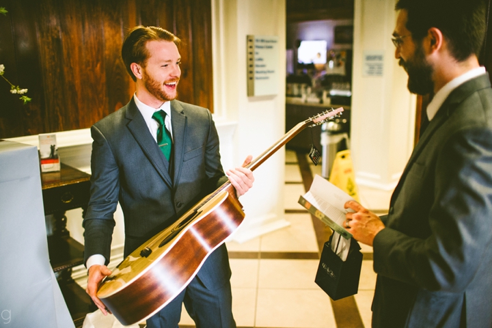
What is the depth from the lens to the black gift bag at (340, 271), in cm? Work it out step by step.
Opposite edges: (350, 238), (335, 300)
Actual span across the view ~ 22.1 cm
Span in pixels = sqrt((350 - 335)**2 + (300 - 238)**2) = 64 px
Focal length ~ 390 px
Distance = focal length * actual span / span in pixels = 390 * 22.1 / 64 = 134.7 cm
